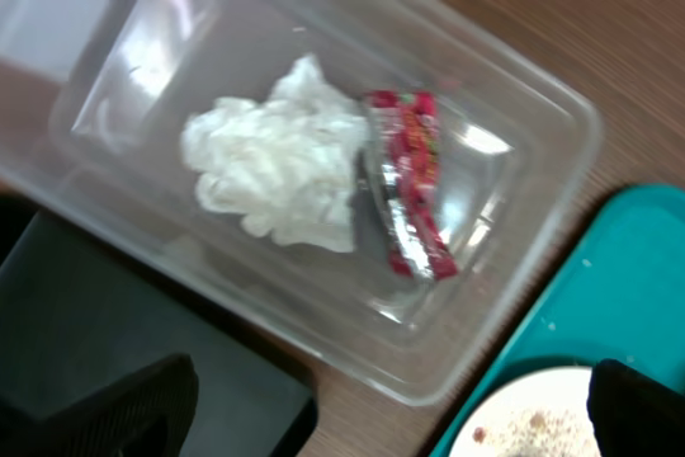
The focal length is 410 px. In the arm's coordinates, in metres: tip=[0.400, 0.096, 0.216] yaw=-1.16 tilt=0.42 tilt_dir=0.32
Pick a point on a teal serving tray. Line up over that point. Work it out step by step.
Teal serving tray: pixel (670, 296)
Where the gripper would land: (381, 262)
Offset right in the picture ≈ 0.229 m
Offset up in the picture ≈ -0.026 m
Picture right, in the arm's axes = (cos(yaw), sin(yaw)) = (cos(-1.16), sin(-1.16)) = (0.399, -0.917)
Picture up, in the arm's axes = (-sin(yaw), cos(yaw)) = (0.917, 0.399)
Move = offset right × picture right + offset up × picture up = 0.229 × (0.399, -0.917) + (-0.026) × (0.917, 0.399) = (0.068, -0.220) m
Target = tip + move = (0.400, 0.096) + (0.068, -0.220) = (0.468, -0.124) m
Distance to move = √(0.068² + (-0.220)²) = 0.230 m
Lined up before moving (within 0.02 m)? 0.230 ≥ 0.02, so no
